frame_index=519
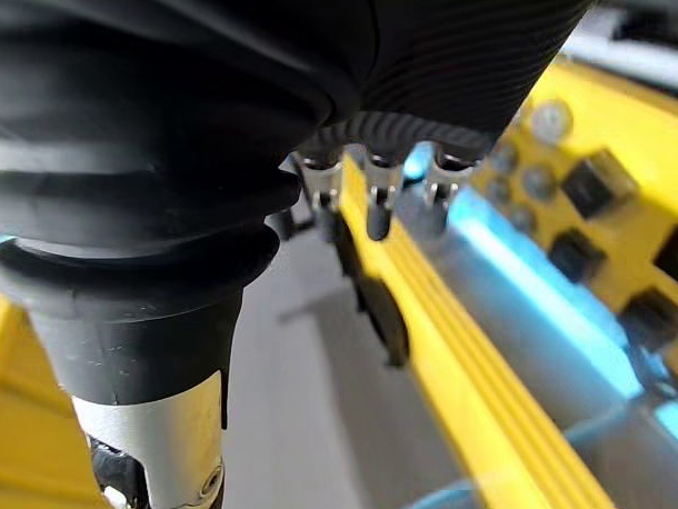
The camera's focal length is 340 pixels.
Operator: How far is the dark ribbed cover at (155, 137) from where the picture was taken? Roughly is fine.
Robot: 2 inches
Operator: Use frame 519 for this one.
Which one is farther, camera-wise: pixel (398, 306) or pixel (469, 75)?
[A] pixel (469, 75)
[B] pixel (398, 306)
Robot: B
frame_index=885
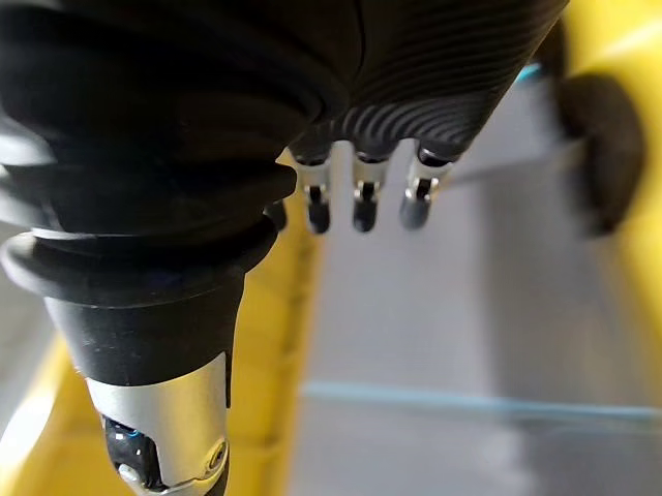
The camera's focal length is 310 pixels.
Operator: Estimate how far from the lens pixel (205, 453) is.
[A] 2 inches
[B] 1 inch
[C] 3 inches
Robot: C
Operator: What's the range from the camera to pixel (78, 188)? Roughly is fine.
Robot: 2 inches
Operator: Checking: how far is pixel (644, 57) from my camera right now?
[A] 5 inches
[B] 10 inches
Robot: B
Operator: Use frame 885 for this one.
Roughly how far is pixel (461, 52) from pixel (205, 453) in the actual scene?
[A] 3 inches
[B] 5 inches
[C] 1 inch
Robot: B
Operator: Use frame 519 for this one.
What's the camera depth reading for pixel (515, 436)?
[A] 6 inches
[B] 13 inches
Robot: B
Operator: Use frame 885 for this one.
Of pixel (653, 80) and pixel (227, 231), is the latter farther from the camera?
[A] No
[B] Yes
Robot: A
